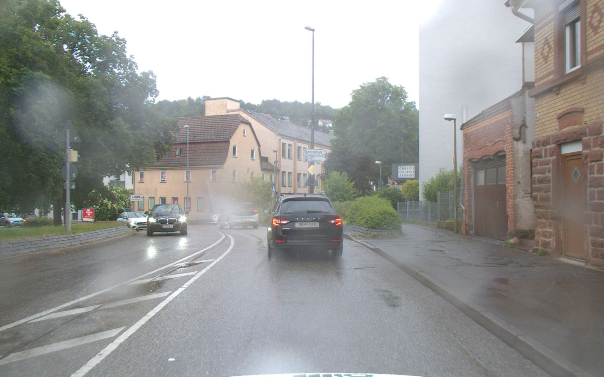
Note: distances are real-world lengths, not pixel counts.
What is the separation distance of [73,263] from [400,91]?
183 ft

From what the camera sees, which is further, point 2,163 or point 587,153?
point 2,163

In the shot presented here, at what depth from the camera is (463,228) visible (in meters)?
17.3

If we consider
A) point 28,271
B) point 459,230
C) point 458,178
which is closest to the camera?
point 28,271

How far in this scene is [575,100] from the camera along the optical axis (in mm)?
10269

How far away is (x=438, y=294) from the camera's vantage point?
7514 millimetres

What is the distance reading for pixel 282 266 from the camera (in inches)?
410

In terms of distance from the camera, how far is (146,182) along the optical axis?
6130cm

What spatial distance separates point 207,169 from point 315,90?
31.4 meters

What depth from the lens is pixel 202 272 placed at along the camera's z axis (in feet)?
31.6

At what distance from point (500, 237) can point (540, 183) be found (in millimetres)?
3242

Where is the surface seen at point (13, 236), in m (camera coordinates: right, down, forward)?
(-7.87, 1.29, 13.60)

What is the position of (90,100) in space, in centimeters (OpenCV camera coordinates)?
(-1111, -416, 2602)

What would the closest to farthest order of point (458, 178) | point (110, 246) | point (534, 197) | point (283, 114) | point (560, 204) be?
1. point (560, 204)
2. point (534, 197)
3. point (110, 246)
4. point (458, 178)
5. point (283, 114)

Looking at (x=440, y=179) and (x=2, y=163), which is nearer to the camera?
(x=2, y=163)

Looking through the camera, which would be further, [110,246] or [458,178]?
[458,178]

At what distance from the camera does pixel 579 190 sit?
10.3m

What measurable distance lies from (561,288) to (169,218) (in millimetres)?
18688

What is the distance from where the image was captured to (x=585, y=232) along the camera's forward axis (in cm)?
1000

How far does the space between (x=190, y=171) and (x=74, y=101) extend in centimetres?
3202

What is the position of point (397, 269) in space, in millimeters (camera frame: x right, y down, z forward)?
(1774, 1570, 9952)

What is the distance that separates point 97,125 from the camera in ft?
106

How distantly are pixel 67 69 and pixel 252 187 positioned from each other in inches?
1359
